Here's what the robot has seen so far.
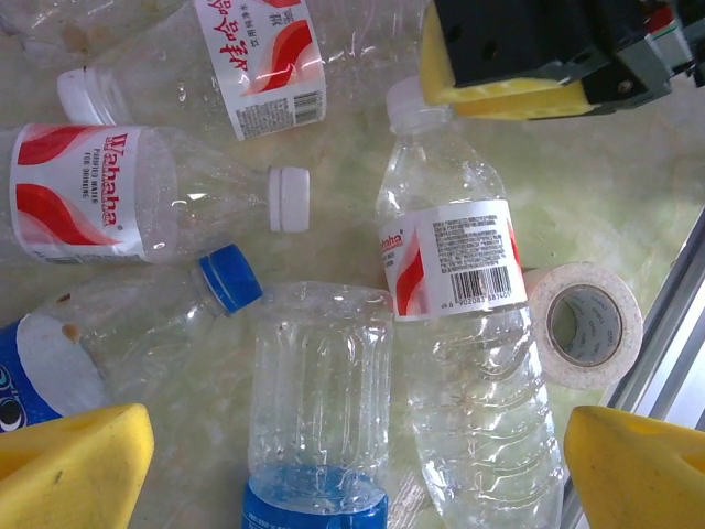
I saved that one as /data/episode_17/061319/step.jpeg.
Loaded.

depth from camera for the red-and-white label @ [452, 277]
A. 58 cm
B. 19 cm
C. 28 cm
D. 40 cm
B.
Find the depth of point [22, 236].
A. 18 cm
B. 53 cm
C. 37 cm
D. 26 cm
A.
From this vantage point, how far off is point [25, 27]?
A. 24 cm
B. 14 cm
A.
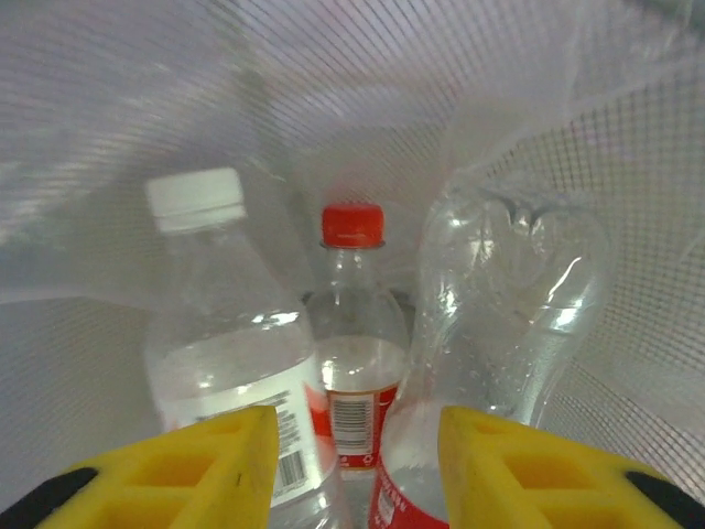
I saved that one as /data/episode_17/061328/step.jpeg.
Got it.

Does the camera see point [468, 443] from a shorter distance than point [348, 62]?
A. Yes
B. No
A.
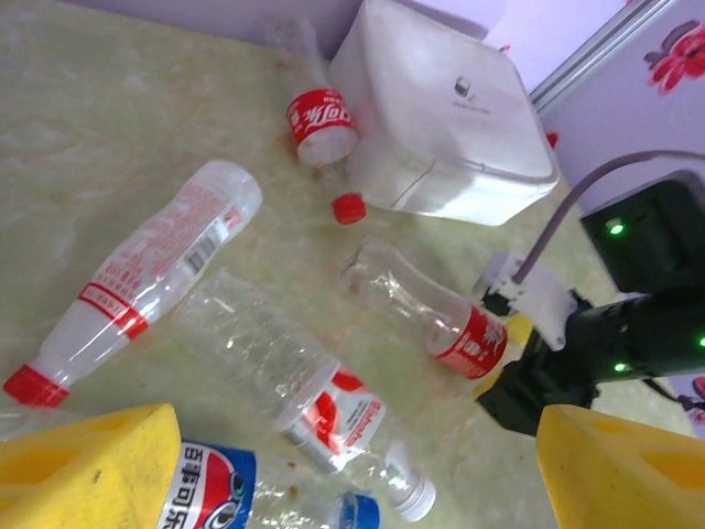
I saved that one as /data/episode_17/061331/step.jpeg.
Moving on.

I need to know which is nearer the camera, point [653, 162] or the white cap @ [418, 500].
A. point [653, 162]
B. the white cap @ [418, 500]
B.
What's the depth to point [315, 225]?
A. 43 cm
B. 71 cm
A.
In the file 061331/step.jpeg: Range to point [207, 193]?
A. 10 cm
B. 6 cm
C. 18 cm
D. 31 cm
D.
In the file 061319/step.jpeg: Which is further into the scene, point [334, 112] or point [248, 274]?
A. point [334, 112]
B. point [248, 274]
A.
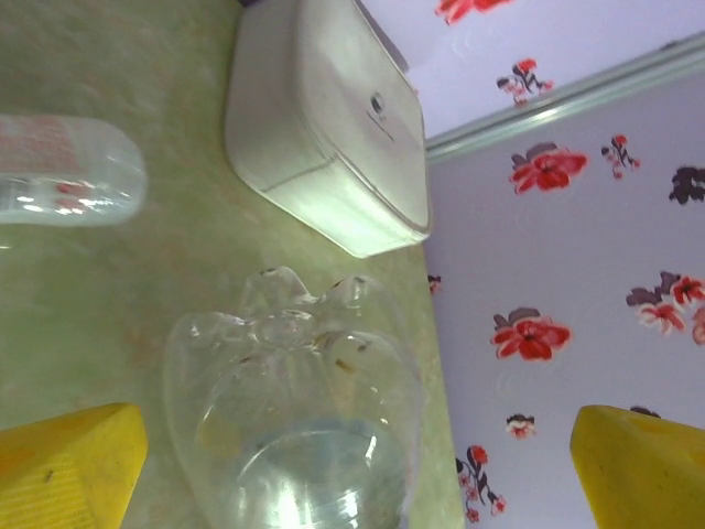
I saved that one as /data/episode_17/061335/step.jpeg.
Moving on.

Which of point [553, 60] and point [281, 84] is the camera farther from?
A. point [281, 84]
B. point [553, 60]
B.
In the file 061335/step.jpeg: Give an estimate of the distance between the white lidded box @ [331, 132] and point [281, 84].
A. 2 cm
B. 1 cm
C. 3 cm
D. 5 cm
D.
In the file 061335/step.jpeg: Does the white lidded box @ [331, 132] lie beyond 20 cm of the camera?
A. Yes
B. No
A.
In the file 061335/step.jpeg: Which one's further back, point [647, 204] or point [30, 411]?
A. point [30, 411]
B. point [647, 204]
B.
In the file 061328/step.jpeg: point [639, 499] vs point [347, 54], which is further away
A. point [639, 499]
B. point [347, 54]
B.
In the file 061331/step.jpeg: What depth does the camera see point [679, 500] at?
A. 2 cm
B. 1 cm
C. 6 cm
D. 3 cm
C.
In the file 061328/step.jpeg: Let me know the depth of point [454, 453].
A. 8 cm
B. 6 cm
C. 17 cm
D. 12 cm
A.
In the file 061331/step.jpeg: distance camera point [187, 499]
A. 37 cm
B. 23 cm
B.
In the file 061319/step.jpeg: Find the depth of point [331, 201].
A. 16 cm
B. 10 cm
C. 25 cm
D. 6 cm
C.
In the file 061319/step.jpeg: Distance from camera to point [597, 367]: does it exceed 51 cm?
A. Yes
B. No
B.
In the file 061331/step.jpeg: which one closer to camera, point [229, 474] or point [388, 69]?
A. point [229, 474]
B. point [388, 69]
A.
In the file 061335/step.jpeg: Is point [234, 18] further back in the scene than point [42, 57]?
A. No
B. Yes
B.
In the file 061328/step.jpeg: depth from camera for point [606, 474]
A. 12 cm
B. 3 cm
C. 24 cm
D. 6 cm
D.
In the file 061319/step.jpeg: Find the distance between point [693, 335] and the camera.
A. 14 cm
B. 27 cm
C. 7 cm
B.
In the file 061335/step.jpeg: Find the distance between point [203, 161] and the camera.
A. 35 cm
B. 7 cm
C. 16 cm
A.
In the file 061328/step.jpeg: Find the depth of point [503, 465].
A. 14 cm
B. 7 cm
B.
